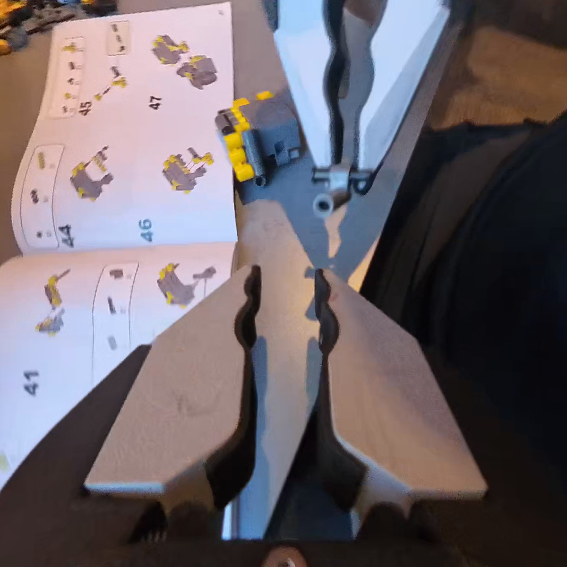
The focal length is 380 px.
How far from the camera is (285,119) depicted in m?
0.22

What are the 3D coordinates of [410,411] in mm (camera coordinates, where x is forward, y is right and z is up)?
(75, 26, -26)

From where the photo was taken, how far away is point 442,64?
0.812ft

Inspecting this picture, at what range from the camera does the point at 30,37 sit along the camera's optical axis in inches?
11.21

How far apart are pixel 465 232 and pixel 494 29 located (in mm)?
1190

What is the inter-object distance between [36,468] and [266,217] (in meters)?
0.18

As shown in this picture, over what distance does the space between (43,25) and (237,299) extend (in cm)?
29.6

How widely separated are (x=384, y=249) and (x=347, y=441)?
0.970 ft

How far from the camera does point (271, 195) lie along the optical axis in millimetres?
229

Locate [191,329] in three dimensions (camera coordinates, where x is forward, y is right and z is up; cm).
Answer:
(10.0, -2.4, -1.3)

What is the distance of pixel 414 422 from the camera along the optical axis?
0.239 ft

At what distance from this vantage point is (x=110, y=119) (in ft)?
0.82

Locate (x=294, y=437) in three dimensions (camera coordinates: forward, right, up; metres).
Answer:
(0.185, 0.006, -0.077)

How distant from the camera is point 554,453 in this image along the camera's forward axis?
6.50 inches

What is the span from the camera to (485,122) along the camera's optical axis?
1.03 m

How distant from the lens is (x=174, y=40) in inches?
10.70
